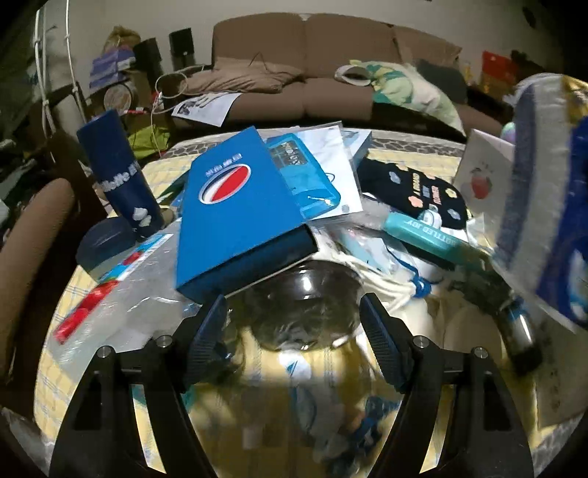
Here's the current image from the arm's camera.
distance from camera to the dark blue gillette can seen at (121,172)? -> 0.160 m.
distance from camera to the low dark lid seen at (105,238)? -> 0.149 m.
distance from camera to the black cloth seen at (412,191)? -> 0.269 m.
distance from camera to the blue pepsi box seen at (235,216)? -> 0.121 m.
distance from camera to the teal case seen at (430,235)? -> 0.188 m.
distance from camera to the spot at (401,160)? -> 0.361 m.
